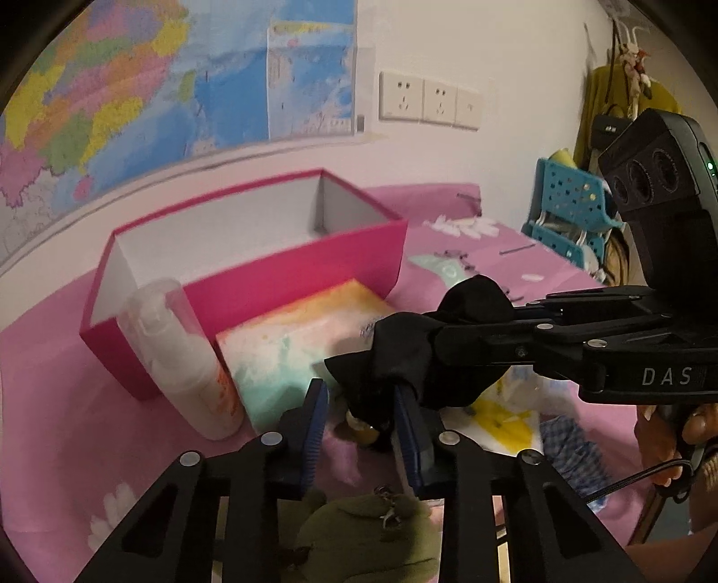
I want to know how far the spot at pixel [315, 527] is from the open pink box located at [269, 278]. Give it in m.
Approximately 0.157 metres
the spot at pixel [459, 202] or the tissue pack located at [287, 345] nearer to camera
The tissue pack located at [287, 345]
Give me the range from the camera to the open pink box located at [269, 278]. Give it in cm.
Approximately 18.6 centimetres
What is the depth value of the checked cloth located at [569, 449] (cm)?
Approximately 12.5 centimetres
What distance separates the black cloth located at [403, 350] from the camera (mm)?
Approximately 118 millimetres
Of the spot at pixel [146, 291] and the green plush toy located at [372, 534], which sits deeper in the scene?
The spot at pixel [146, 291]
